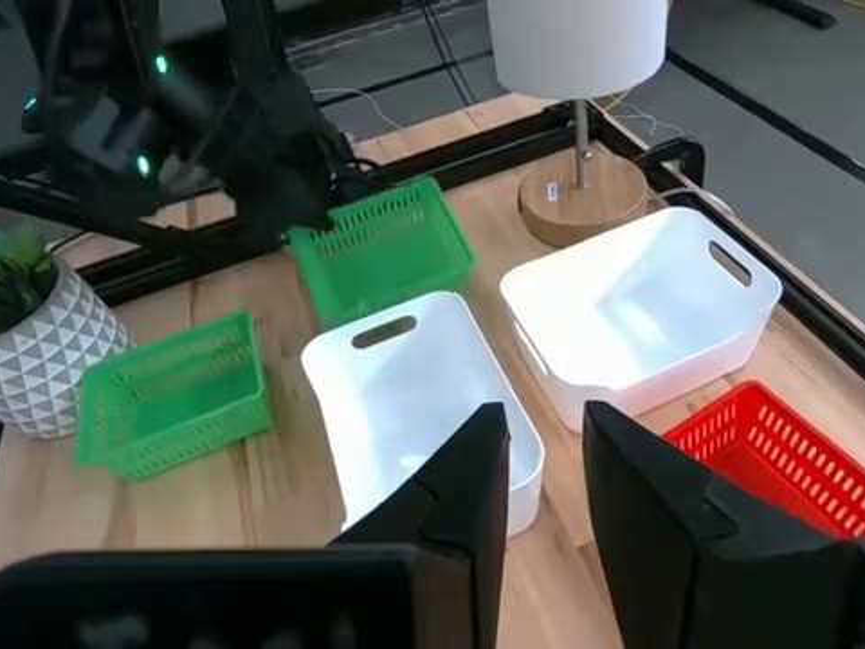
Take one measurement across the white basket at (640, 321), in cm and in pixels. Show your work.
Actual span ≈ 15.5 cm
Edges: (616, 230), (681, 394)
Span in pixels = √((681 - 616)² + (394 - 230)²) = 176 px
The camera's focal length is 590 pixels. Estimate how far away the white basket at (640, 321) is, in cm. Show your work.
Depth = focal length · actual span / span in pixels = 590 · 15.5 / 176 = 52.0 cm
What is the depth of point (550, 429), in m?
0.483
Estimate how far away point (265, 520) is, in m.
0.461
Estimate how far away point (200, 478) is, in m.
0.494
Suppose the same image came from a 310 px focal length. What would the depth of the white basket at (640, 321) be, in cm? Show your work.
Depth = focal length · actual span / span in pixels = 310 · 15.5 / 176 = 27.3 cm
